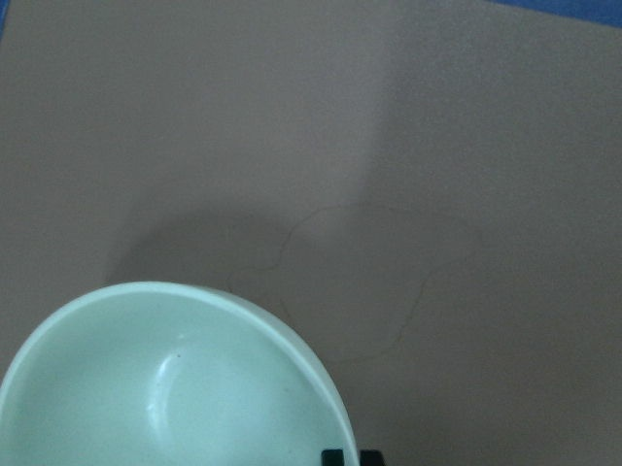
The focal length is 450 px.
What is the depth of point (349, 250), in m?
0.19
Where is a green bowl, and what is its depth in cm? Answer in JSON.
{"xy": [146, 373], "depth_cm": 19.4}
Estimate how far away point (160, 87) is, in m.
0.20
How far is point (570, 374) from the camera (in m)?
0.18
